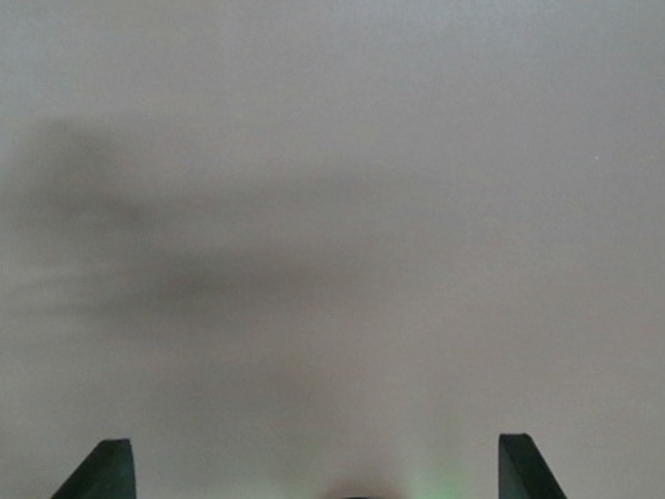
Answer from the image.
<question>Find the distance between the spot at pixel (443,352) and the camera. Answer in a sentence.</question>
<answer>The estimated depth of the spot at pixel (443,352) from the camera is 26.9 in.</answer>
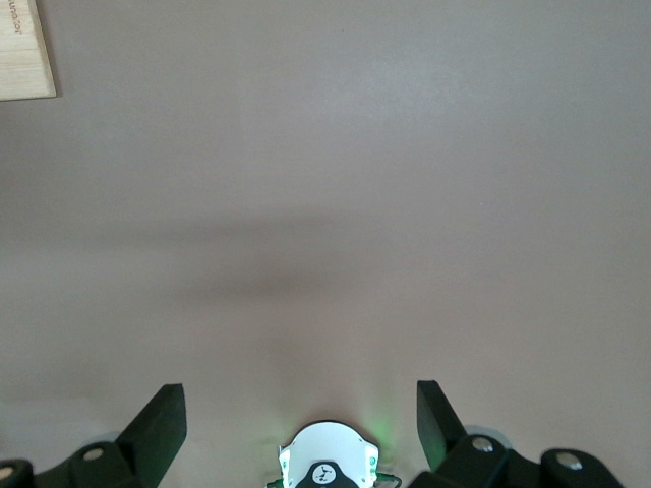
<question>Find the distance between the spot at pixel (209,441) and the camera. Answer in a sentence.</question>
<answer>The estimated depth of the spot at pixel (209,441) from the camera is 29.6 in.</answer>
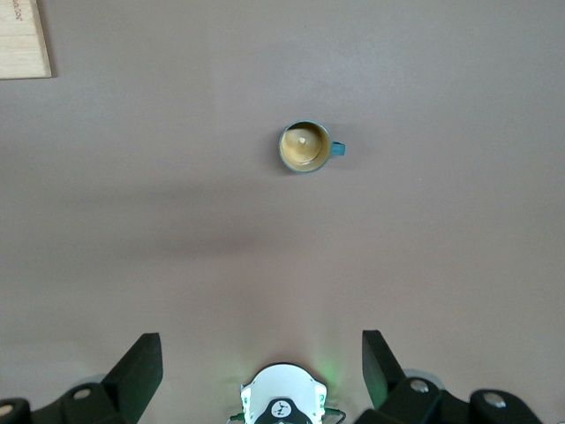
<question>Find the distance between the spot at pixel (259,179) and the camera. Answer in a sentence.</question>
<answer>The estimated depth of the spot at pixel (259,179) from the camera is 24.9 in.</answer>
